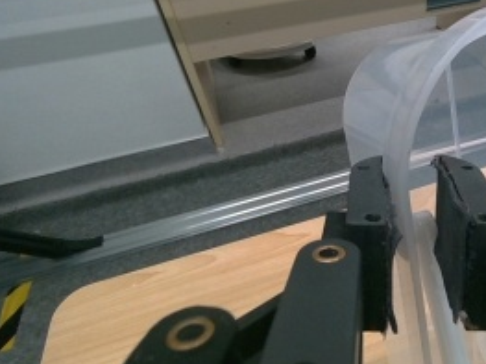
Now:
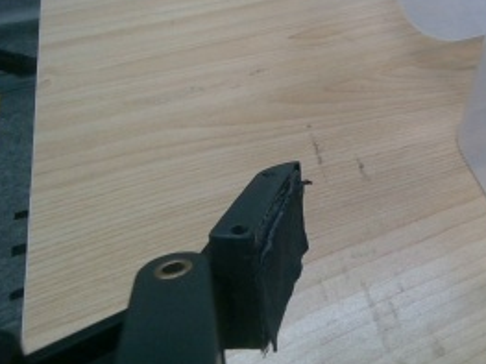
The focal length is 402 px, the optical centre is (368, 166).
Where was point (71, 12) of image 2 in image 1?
out of view
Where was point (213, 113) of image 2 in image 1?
out of view
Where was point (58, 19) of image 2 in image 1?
out of view
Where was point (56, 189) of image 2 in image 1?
out of view
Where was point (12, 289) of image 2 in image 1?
out of view
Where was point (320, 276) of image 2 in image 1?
out of view
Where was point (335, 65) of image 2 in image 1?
out of view
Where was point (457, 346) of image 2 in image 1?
out of view
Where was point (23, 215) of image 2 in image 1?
out of view
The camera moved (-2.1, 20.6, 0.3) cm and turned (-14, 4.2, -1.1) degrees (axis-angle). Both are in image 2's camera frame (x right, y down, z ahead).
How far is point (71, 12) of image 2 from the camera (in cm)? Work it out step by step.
Match in image 1: out of view, so can't triangulate
Depth by eye ~ 28.6 cm
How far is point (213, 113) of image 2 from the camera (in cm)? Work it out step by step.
Match in image 1: out of view, so can't triangulate
Depth by eye ~ 24.2 cm
